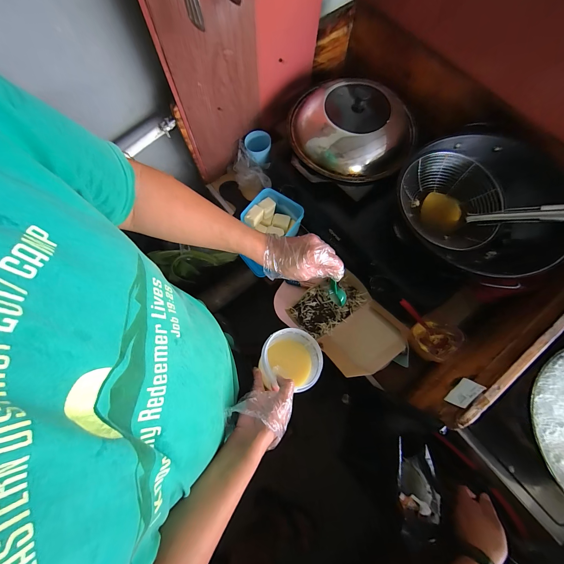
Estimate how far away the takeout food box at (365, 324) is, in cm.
62.4
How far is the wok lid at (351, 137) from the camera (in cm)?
64.4
